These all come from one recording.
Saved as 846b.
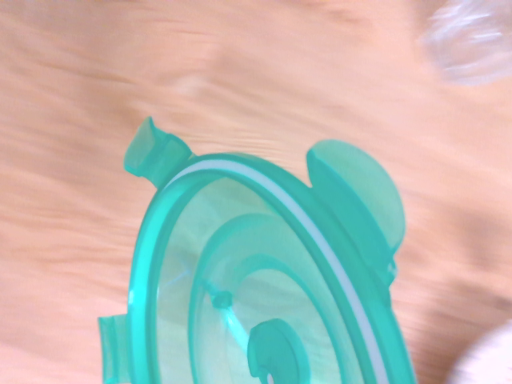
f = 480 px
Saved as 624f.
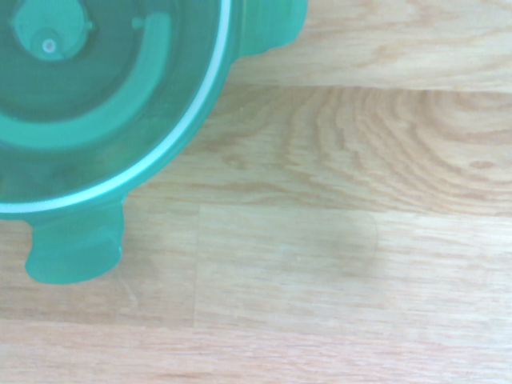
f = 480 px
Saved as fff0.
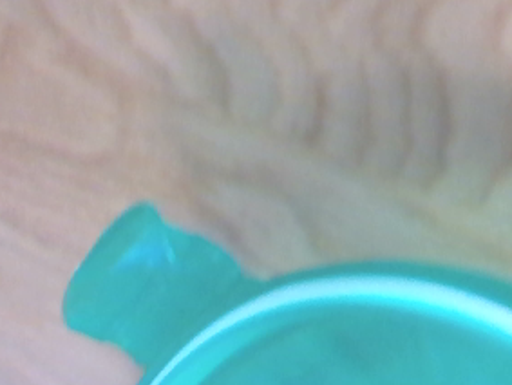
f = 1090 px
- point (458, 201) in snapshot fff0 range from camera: 19.4 cm
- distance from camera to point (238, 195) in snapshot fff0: 23.3 cm
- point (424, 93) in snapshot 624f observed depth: 20.7 cm
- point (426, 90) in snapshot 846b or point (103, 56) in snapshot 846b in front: point (103, 56) in snapshot 846b
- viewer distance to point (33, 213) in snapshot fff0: 28.5 cm
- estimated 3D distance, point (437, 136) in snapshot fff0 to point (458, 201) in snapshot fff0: 1.3 cm
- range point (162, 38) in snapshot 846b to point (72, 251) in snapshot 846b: 17.1 cm
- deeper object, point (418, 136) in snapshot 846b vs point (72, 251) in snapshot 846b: point (418, 136) in snapshot 846b
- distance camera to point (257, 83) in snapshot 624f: 20.8 cm
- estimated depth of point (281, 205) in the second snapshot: 20.6 cm
